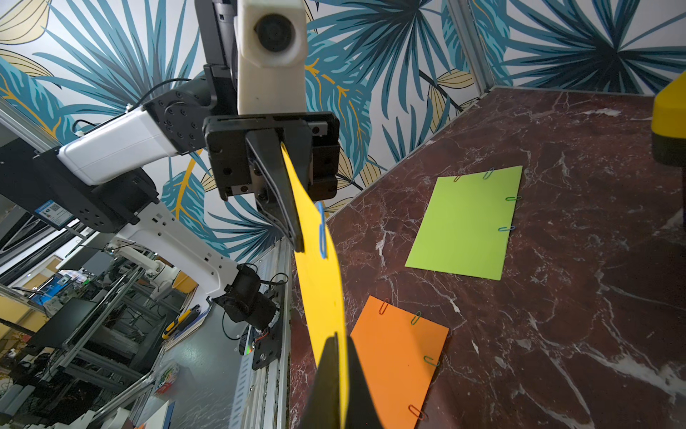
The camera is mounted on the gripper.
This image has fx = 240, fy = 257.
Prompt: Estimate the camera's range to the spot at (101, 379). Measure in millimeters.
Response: The depth is 1783 mm.

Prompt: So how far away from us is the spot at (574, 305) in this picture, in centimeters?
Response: Roughly 25.8 cm.

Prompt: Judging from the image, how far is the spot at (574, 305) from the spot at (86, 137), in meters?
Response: Around 0.593 m, point to point.

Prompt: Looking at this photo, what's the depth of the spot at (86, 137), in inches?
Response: It's roughly 11.6 in from the lens.

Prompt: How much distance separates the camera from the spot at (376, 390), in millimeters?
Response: Close to 325 mm.

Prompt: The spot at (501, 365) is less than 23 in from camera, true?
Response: yes

